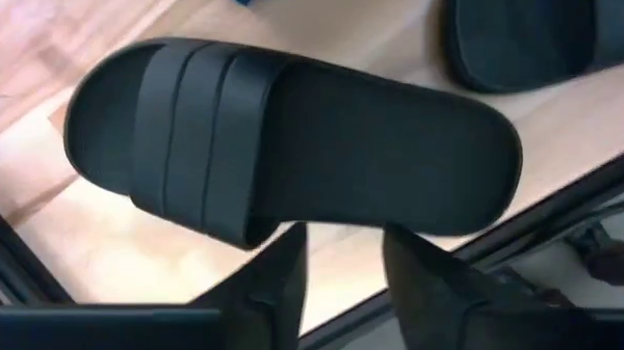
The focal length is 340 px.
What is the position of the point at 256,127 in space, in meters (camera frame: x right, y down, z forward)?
(-0.024, -0.021, 0.150)

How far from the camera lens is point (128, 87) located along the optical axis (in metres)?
0.190

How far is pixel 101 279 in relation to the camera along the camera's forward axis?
249 millimetres

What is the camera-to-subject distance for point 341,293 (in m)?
0.226

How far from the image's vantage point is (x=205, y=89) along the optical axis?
0.157 m

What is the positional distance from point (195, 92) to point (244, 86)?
0.084ft

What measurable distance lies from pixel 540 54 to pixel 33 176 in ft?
1.050

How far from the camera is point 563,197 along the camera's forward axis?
0.194 meters

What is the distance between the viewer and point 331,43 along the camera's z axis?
0.195 meters

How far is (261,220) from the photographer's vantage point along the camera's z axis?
18.4cm

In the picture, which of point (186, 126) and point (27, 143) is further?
point (27, 143)

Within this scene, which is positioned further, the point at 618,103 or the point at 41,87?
the point at 41,87

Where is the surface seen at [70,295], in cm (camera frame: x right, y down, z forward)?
(-18.2, 9.1, 25.5)

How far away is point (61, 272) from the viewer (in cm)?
25.2

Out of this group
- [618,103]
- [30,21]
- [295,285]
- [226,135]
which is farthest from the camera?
[30,21]

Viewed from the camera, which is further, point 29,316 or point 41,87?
point 41,87

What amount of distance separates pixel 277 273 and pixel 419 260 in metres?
0.032

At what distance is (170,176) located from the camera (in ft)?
0.544

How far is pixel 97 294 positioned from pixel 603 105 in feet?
1.162

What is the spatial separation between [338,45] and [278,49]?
0.035 m

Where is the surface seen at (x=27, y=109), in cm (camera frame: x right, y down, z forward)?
(-18.9, -4.4, 22.8)

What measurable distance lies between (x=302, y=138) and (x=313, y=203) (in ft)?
0.117

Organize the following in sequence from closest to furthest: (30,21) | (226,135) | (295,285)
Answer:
(295,285)
(226,135)
(30,21)
